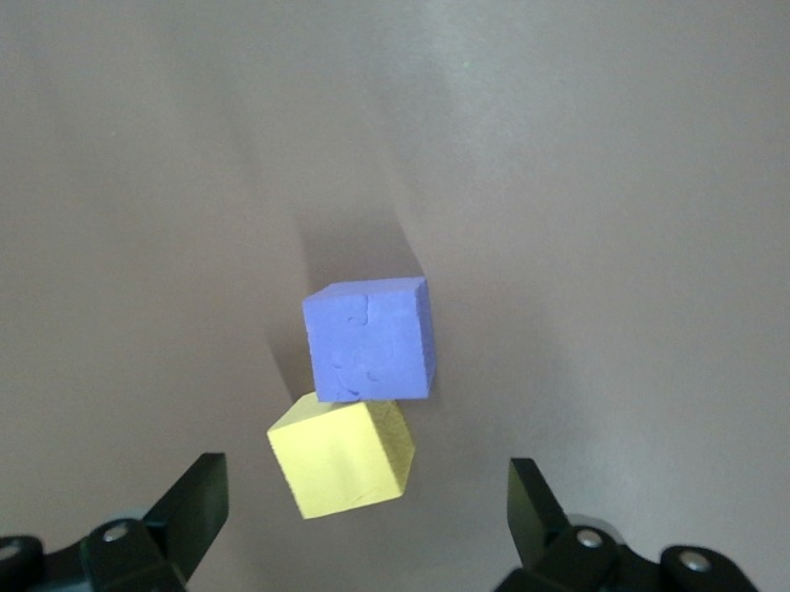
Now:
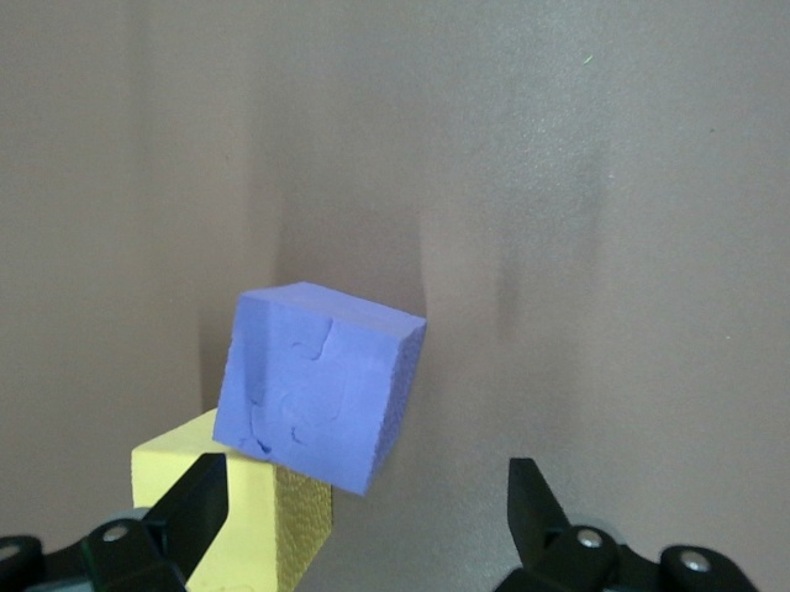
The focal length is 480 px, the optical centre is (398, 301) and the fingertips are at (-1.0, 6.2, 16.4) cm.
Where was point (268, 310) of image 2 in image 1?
[324, 304]
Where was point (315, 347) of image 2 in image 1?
[362, 316]
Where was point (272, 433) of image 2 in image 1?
[355, 381]
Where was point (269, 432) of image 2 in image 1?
[353, 381]
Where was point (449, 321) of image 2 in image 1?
[440, 271]
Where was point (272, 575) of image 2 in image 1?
[389, 474]
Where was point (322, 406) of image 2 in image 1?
[381, 351]
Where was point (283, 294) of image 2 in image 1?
[326, 292]
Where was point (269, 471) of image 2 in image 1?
[363, 407]
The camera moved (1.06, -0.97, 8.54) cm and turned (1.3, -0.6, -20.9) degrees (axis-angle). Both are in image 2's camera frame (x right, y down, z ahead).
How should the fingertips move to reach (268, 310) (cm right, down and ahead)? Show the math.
Same point in image 1: (324, 304)
Lens distortion: small
Without the rotation = (324, 304) rotated by (-1.3, 0.6, 20.9) degrees = (331, 289)
Parallax in x = 331 - 268 = 63 px
Pixels from centre = 331 - 398 = -67 px
Depth = (focal length × move right - pixels from centre × move ahead) / parallax = (480 × 1.06 - (-67) × 8.54) / 63 = (508.8 - (-572.18)) / 63 = 1080.98 / 63 = 17.2 cm
Right of the camera = (x - centre x) × depth / focal length = (268 - 398) × 17.2 / 480 = -4.7 cm
Down from the camera = (y - centre y) × depth / focal length = (310 - 301) × 17.2 / 480 = 0.3 cm
Offset = (right, down, depth) - fingertips = (-4.7, 0.3, 17.2) - (-1.0, 6.2, 16.4) = (-3.7, -5.9, 0.8) cm
Would the fingertips close on that exact spot? no
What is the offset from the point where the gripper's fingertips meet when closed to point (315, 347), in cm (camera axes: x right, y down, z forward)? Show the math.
Same point in image 1: (362, 316)
Lens distortion: small
Without the rotation = (362, 316) rotated by (-1.3, 0.6, 20.9) degrees = (362, 314)
Parallax in x = 362 - 315 = 47 px
Pixels from centre = 362 - 398 = -36 px
Depth = (focal length × move right - pixels from centre × move ahead) / parallax = (480 × 1.06 - (-36) × 8.54) / 47 = (508.8 - (-307.44)) / 47 = 816.24 / 47 = 17.4 cm
Right of the camera = (x - centre x) × depth / focal length = (315 - 398) × 17.4 / 480 = -3.0 cm
Down from the camera = (y - centre y) × depth / focal length = (347 - 301) × 17.4 / 480 = 1.7 cm
Offset = (right, down, depth) - fingertips = (-3.0, 1.7, 17.4) - (-1.0, 6.2, 16.4) = (-2.0, -4.5, 1.0) cm
Would the fingertips close on that exact spot? no
